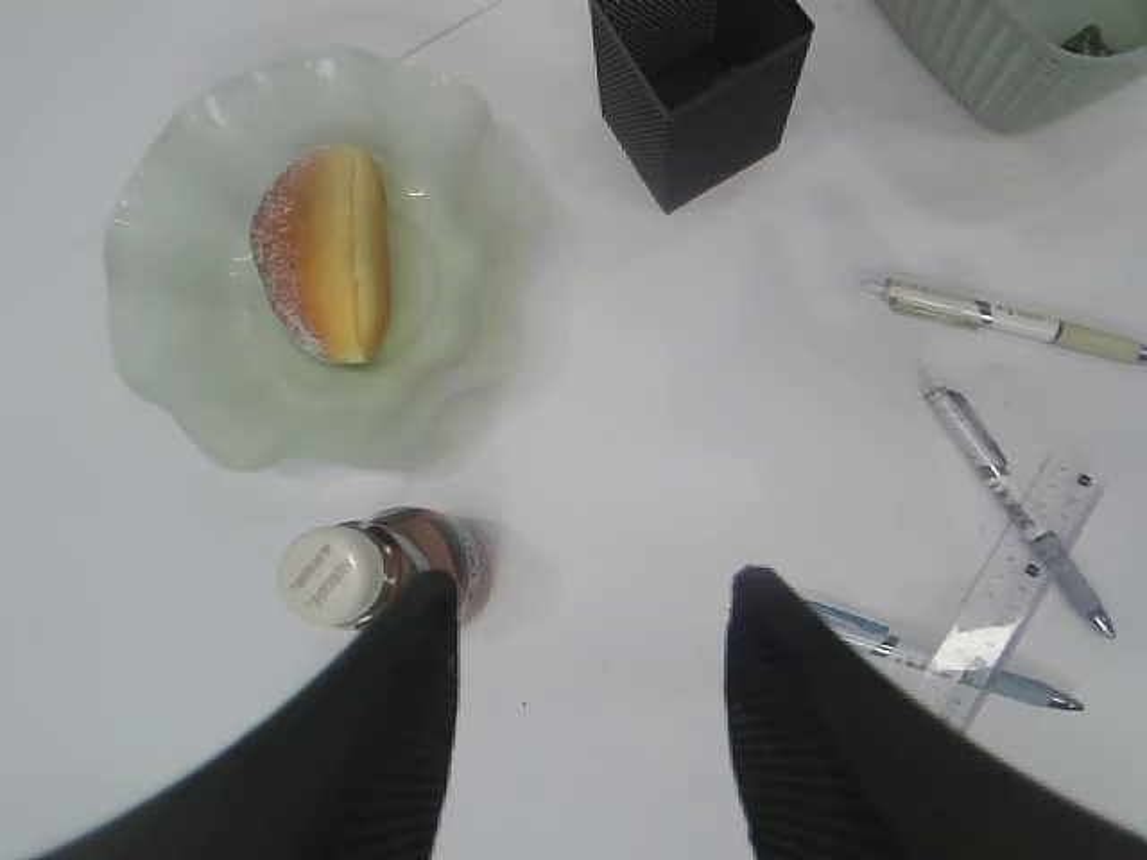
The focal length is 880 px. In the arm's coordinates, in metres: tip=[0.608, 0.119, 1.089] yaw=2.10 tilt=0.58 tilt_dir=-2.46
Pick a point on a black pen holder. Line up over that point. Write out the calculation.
Black pen holder: pixel (699, 70)
Going straight down, the gripper lands at: (645, 595)
Offset right in the image ~ 0.030 m
Offset up in the image ~ 0.278 m
Image right, in the arm's axes = (cos(yaw), sin(yaw)) = (cos(2.10), sin(2.10)) = (-0.505, 0.863)
Image up, in the arm's axes = (-sin(yaw), cos(yaw)) = (-0.863, -0.505)
Move = offset right * image right + offset up * image up = 0.030 * (-0.505, 0.863) + 0.278 * (-0.863, -0.505) = (-0.255, -0.115) m
Goal = tip + move = (0.608, 0.119) + (-0.255, -0.115) = (0.353, 0.004) m
Length of the move = sqrt((-0.255)**2 + (-0.115)**2) = 0.280 m
Lined up already (within 0.02 m)? 0.280 >= 0.02, so no
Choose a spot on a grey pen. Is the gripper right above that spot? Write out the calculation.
Grey pen: pixel (950, 404)
Going straight down, the gripper lands at: (645, 595)
Offset right in the image ~ 0.149 m
Offset up in the image ~ 0.094 m
Image right, in the arm's axes = (cos(yaw), sin(yaw)) = (cos(2.10), sin(2.10)) = (-0.505, 0.863)
Image up, in the arm's axes = (-sin(yaw), cos(yaw)) = (-0.863, -0.505)
Move = offset right * image right + offset up * image up = 0.149 * (-0.505, 0.863) + 0.094 * (-0.863, -0.505) = (-0.156, 0.081) m
Goal = tip + move = (0.608, 0.119) + (-0.156, 0.081) = (0.452, 0.200) m
Length of the move = sqrt((-0.156)**2 + 0.081**2) = 0.176 m
Lined up (within 0.02 m)? 0.176 >= 0.02, so no
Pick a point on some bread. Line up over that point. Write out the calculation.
Bread: pixel (319, 219)
Going straight down, the gripper lands at: (645, 595)
Offset right in the image ~ -0.154 m
Offset up in the image ~ 0.176 m
Image right, in the arm's axes = (cos(yaw), sin(yaw)) = (cos(2.10), sin(2.10)) = (-0.505, 0.863)
Image up, in the arm's axes = (-sin(yaw), cos(yaw)) = (-0.863, -0.505)
Move = offset right * image right + offset up * image up = -0.154 * (-0.505, 0.863) + 0.176 * (-0.863, -0.505) = (-0.074, -0.222) m
Goal = tip + move = (0.608, 0.119) + (-0.074, -0.222) = (0.534, -0.103) m
Length of the move = sqrt((-0.074)**2 + (-0.222)**2) = 0.234 m
Lined up already (within 0.02 m)? 0.234 >= 0.02, so no
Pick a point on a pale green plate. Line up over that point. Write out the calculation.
Pale green plate: pixel (201, 344)
Going straight down, the gripper lands at: (645, 595)
Offset right in the image ~ -0.226 m
Offset up in the image ~ 0.123 m
Image right, in the arm's axes = (cos(yaw), sin(yaw)) = (cos(2.10), sin(2.10)) = (-0.505, 0.863)
Image up, in the arm's axes = (-sin(yaw), cos(yaw)) = (-0.863, -0.505)
Move = offset right * image right + offset up * image up = -0.226 * (-0.505, 0.863) + 0.123 * (-0.863, -0.505) = (0.008, -0.257) m
Goal = tip + move = (0.608, 0.119) + (0.008, -0.257) = (0.616, -0.138) m
Length of the move = sqrt(0.008**2 + (-0.257)**2) = 0.257 m
Lined up already (within 0.02 m)? 0.257 >= 0.02, so no
